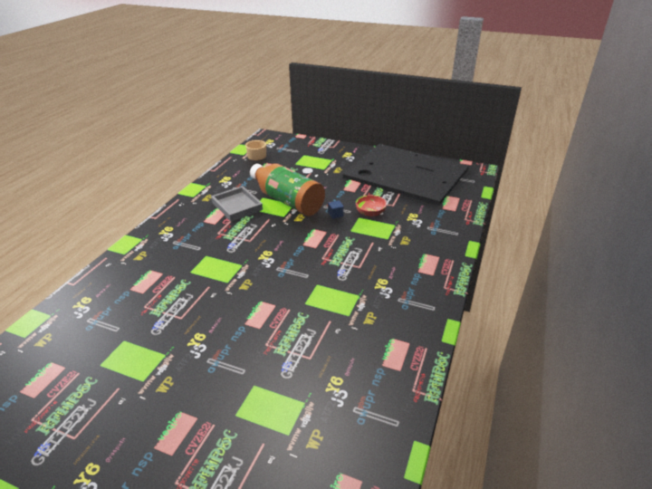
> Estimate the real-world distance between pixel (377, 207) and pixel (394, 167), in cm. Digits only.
15.8
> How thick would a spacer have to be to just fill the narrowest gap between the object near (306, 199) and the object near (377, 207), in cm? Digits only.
6.1
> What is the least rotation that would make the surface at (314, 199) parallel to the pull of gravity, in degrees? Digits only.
0
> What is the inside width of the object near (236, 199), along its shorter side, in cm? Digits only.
6.1
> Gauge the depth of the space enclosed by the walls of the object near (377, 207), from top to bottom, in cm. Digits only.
1.1
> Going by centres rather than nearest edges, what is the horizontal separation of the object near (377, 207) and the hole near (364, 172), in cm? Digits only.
12.9
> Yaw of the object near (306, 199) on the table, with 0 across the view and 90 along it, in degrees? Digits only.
44
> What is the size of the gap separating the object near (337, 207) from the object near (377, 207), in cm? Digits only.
3.0
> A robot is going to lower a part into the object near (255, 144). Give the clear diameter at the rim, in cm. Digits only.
4.3
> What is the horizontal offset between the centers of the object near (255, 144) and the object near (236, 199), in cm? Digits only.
22.1
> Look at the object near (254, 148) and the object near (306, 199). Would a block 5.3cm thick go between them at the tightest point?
yep
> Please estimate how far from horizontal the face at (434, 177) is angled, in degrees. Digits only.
0
